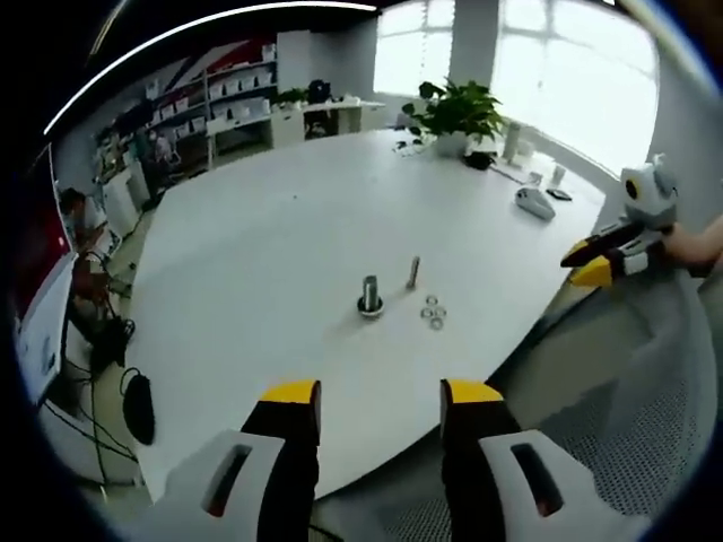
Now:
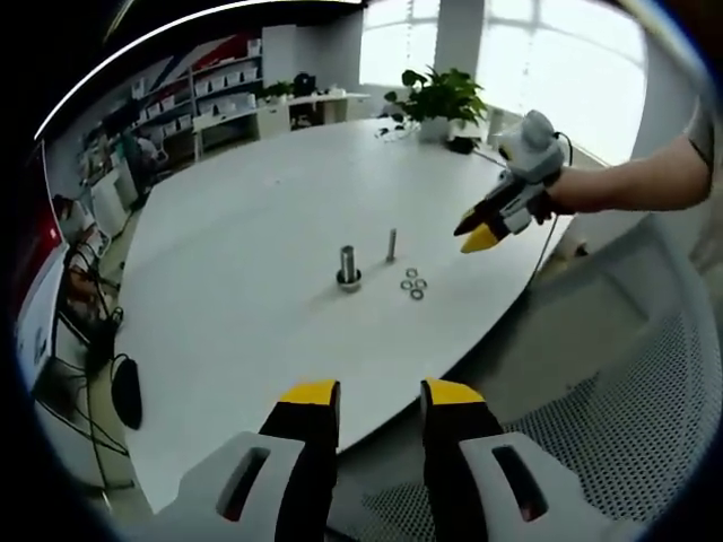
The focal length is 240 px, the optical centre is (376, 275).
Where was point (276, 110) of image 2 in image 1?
[290, 116]
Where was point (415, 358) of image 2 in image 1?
[433, 389]
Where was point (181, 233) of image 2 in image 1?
[195, 246]
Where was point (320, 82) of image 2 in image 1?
[334, 90]
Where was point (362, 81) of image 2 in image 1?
[376, 89]
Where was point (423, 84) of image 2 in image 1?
[440, 96]
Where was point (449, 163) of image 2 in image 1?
[466, 180]
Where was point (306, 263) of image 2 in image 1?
[326, 288]
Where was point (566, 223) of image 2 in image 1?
hidden
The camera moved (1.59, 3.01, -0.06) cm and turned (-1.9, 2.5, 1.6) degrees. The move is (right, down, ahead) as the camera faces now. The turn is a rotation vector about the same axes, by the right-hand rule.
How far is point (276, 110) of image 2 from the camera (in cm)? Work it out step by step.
Same point in image 1: (290, 116)
Lens distortion: too large to triangulate
Estimated depth ~ 215.5 cm
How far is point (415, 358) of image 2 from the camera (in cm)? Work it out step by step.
Same point in image 1: (433, 389)
Lens distortion: too large to triangulate
Estimated depth ~ 27.5 cm
